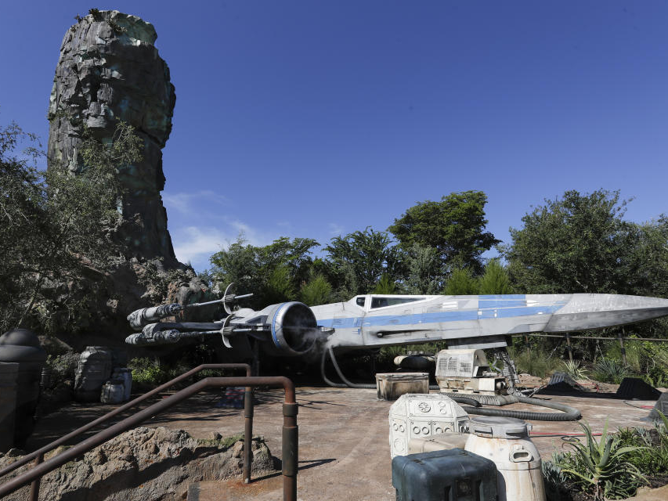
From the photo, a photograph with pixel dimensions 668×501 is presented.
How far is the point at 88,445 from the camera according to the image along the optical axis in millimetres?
1817

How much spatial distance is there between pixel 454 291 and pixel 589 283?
25.6ft

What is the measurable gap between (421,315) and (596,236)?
16.6 m

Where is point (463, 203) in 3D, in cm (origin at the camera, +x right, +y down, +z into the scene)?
(1312, -474, 3816)

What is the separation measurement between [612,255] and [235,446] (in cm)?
2428

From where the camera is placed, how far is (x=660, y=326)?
20619 mm

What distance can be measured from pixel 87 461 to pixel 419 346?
732 inches

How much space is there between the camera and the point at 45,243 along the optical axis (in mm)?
9422

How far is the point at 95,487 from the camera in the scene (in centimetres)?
340

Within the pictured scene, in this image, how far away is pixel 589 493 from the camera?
357 centimetres

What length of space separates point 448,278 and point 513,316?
20570 mm

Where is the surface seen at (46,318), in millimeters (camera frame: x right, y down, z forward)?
(-9454, 2266, 12681)

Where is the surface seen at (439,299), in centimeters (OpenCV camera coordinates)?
(311, 144, 1112)

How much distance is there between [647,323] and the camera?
20.8 m

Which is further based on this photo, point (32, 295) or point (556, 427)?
point (32, 295)

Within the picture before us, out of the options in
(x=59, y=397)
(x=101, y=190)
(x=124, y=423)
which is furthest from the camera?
(x=101, y=190)

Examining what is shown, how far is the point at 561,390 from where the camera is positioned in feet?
37.0

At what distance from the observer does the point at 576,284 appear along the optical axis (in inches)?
872

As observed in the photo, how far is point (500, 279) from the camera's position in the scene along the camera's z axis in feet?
68.6

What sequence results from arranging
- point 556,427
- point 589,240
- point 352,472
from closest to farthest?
point 352,472, point 556,427, point 589,240

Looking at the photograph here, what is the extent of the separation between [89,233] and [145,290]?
7.01 meters

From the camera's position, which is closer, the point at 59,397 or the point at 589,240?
the point at 59,397

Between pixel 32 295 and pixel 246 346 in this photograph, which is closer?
pixel 32 295
